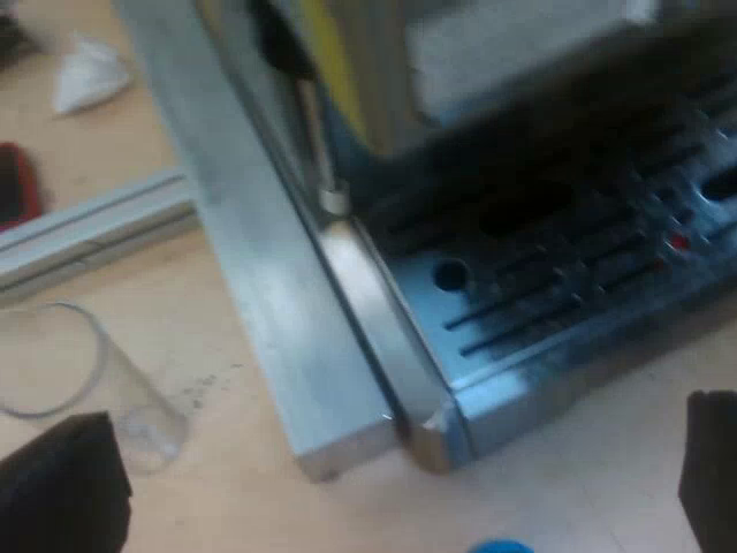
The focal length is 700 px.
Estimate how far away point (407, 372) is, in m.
0.337
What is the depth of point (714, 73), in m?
0.402
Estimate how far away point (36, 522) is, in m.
0.095
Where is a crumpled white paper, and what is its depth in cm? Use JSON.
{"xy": [90, 76], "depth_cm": 50.0}
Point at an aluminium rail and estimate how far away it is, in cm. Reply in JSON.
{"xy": [264, 311], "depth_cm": 36.4}
